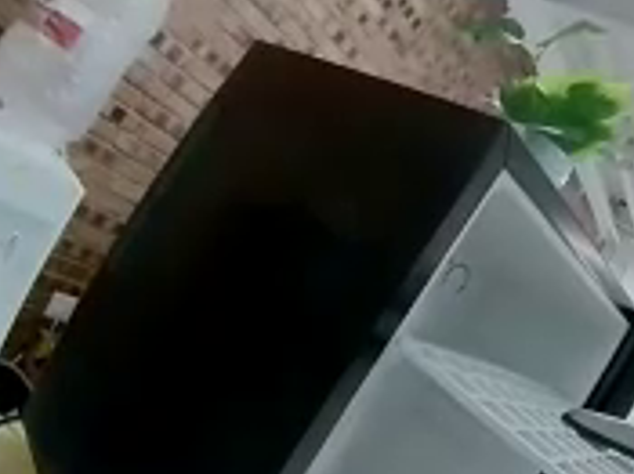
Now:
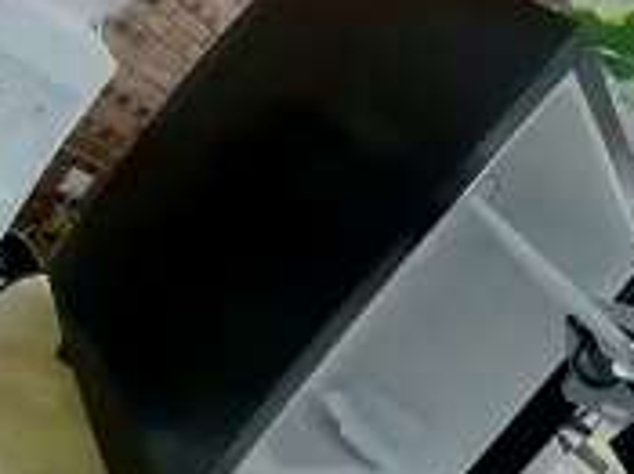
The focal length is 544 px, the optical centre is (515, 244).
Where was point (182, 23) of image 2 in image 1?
[149, 137]
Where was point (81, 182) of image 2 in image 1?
[66, 305]
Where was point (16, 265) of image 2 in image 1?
[5, 398]
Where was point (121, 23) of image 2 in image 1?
[88, 144]
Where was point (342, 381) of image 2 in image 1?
out of view
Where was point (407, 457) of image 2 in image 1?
out of view
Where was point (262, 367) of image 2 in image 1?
out of view
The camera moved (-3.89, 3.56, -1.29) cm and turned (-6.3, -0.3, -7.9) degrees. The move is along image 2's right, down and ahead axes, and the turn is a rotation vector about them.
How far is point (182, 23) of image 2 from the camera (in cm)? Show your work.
Same point in image 1: (149, 137)
Lens distortion: too large to triangulate
Depth by eye ≈ 157.5 cm
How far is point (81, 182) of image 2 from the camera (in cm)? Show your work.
Same point in image 1: (66, 305)
Lens distortion: too large to triangulate
Depth by eye ≈ 148.6 cm
